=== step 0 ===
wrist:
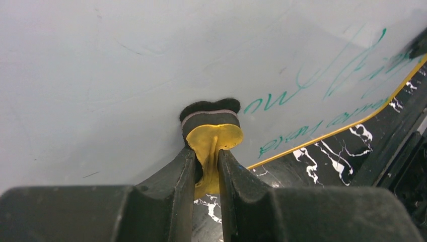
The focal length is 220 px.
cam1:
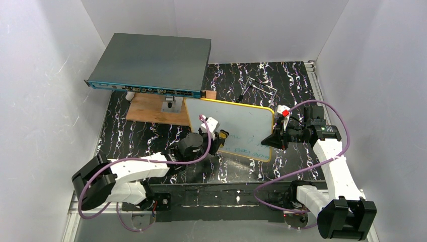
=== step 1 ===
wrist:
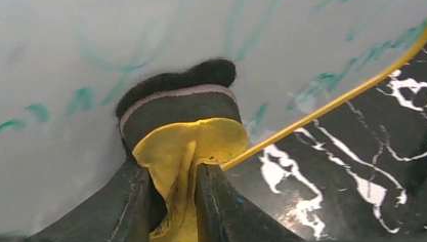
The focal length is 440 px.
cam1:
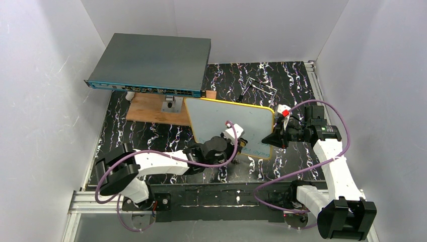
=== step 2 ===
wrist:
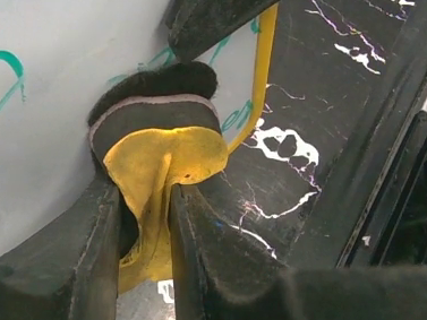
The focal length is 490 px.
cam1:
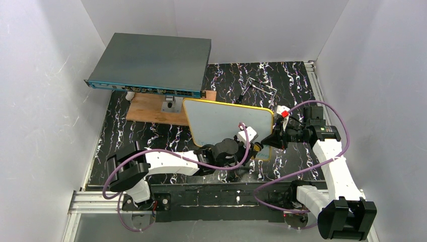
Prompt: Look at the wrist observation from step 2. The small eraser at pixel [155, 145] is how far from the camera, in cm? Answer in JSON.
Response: {"result_cm": 12.0}

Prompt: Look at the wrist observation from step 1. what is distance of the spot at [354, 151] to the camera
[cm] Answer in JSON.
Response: {"result_cm": 28.6}

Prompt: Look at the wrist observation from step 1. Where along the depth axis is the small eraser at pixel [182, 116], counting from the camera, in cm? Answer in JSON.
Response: {"result_cm": 11.8}

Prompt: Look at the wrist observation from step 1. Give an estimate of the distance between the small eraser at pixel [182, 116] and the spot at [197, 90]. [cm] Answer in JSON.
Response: {"result_cm": 1.1}

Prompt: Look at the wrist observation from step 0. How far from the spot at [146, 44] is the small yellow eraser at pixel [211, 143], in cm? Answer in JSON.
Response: {"result_cm": 6.3}

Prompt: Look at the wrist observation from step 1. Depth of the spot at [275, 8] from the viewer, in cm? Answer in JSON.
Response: {"result_cm": 12.3}

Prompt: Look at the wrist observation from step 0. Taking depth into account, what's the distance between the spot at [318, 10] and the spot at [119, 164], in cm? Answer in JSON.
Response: {"result_cm": 14.5}

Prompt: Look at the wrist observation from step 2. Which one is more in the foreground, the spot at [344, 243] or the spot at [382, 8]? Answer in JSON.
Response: {"result": "spot at [344, 243]"}

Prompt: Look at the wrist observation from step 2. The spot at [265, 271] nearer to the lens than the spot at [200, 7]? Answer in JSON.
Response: {"result": true}

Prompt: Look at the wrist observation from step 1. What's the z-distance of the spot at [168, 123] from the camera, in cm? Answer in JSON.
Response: {"result_cm": 11.7}

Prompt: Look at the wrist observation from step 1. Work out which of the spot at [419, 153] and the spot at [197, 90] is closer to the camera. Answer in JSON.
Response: {"result": "spot at [197, 90]"}

